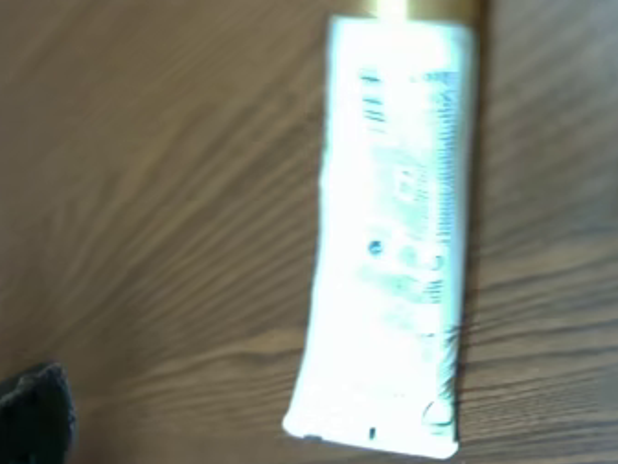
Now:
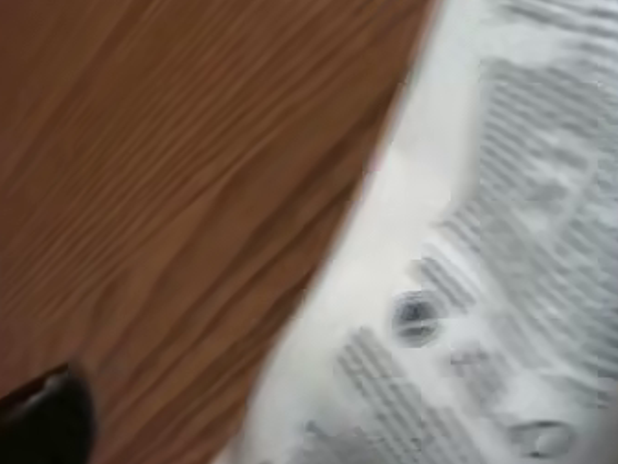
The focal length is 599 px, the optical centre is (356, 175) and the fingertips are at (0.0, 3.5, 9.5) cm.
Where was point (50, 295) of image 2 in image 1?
[61, 179]
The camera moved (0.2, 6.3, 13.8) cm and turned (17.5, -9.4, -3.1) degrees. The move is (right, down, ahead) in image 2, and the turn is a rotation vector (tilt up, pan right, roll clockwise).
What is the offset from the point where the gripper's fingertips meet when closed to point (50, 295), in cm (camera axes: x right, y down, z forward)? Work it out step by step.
In image 1: (61, 179)
Lens distortion: small
Corrected for the turn = (61, 179) rotated by (-17.5, 9.4, 3.1) degrees = (161, 349)
Disparity in x = 161 − 50 = 111 px
Pixels from centre = 161 − 356 = -195 px
Depth = (focal length × move right − pixels from centre × move ahead) / disparity = (599 × 0.2 − (-195) × 13.8) / 111 = (119.8 − (-2691)) / 111 = 2810.8 / 111 = 25.3 cm
Right of the camera ≈ -13.1 cm
Down from the camera ≈ 5.1 cm
Offset = (right, down, depth) − fingertips = (-13.1, 5.1, 25.3) − (0.0, 3.5, 9.5) = (-13.1, 1.6, 15.8) cm
Between the fingers? no
